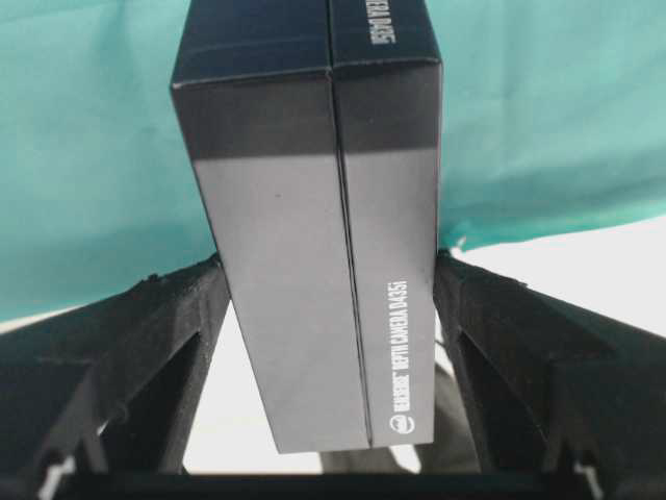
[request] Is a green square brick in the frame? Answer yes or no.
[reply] no
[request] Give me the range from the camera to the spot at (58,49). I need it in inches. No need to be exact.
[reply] 17 inches from the camera.
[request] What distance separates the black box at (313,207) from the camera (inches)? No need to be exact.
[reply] Maybe 6 inches.
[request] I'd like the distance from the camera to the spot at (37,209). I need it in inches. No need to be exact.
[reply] About 20 inches.
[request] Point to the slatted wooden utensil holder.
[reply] The camera can't see the slatted wooden utensil holder from here.
